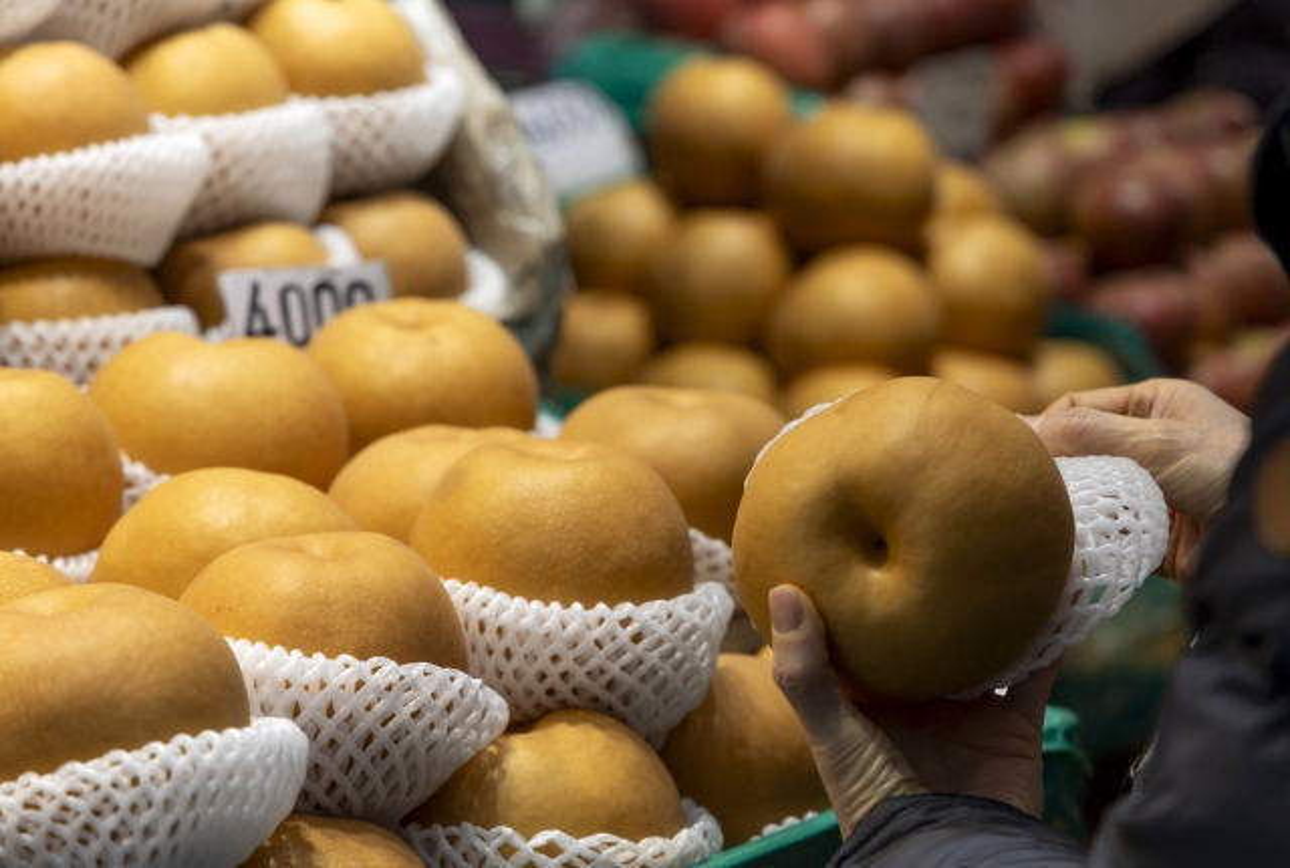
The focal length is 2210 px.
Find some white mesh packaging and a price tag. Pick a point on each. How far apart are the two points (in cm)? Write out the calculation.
White mesh packaging: pixel (595, 653), depth: about 84.4 cm
Price tag: pixel (297, 299), depth: about 111.0 cm
Difference across the image: about 21.8 cm
Depth difference = 111.0 - 84.4 = 26.6 cm
Distance = sqrt(difference across the image^2 + depth difference^2) = sqrt(21.8^2 + 26.6^2) = 34.4 cm
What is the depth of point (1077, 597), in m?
0.769
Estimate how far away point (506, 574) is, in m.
0.842
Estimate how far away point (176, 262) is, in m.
1.120
